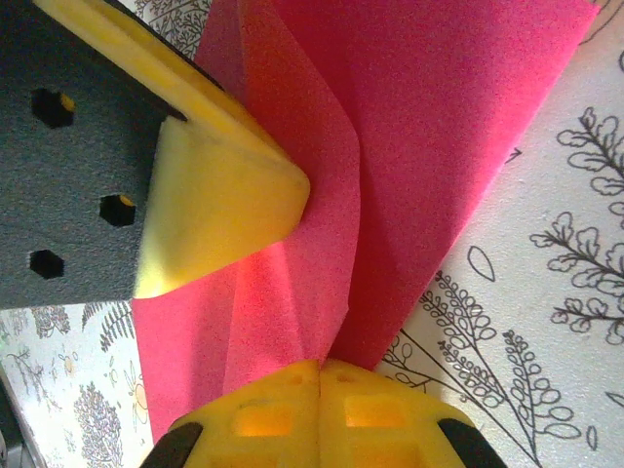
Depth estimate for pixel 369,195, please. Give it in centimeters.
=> 8.0 cm.
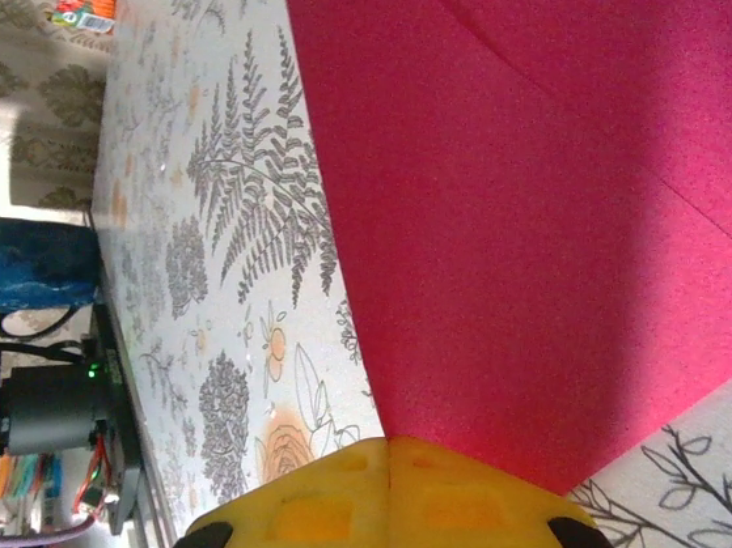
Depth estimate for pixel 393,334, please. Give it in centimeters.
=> 10.8 cm.
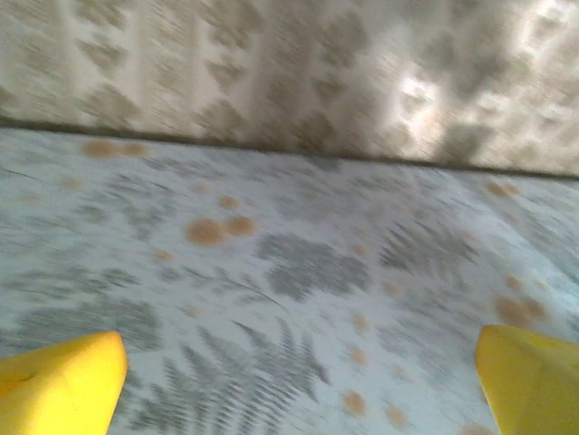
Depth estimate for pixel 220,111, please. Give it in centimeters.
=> 48.5 cm.
